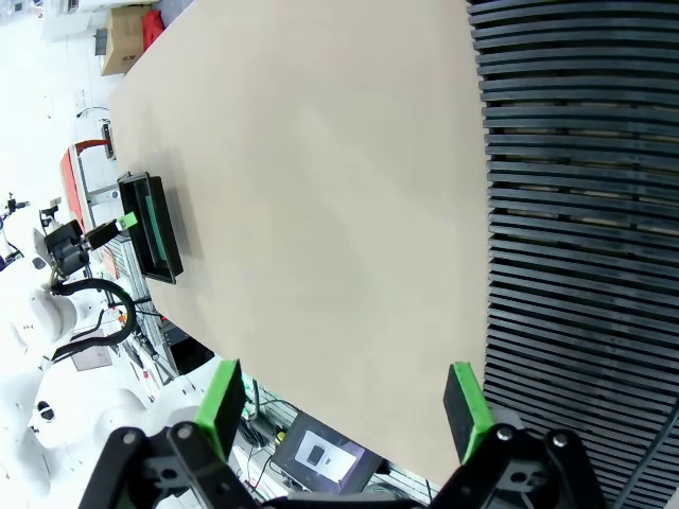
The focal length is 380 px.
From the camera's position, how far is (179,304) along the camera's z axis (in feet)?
2.561

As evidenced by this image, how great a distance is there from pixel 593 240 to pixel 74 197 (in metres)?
2.197

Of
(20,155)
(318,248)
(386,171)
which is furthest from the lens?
(20,155)

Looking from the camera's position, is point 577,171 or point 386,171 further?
point 386,171

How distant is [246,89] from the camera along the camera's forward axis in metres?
0.375

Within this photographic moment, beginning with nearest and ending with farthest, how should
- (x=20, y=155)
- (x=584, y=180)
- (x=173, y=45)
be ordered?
1. (x=584, y=180)
2. (x=173, y=45)
3. (x=20, y=155)

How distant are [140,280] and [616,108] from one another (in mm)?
2017

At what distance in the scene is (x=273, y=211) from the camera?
41.0 cm

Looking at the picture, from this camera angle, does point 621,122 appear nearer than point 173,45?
Yes

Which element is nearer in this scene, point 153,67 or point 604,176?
point 604,176

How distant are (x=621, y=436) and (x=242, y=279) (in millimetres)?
475

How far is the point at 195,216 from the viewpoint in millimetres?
566

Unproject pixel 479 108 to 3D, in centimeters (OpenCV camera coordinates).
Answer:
(9.0, -10.0, 21.7)

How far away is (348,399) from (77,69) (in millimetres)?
3577

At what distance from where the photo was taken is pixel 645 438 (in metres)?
0.169

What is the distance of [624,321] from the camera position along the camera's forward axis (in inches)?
6.71

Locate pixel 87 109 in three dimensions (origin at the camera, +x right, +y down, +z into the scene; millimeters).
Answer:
(-2208, -1354, 2595)

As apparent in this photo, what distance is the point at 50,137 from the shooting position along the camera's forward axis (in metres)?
2.405

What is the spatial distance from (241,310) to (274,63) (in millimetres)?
358

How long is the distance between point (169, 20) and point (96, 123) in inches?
49.25

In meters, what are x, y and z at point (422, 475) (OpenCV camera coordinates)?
(0.095, 0.242, 0.380)

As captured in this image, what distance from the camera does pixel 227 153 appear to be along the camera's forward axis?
44.0 cm

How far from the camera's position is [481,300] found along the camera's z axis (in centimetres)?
26.5
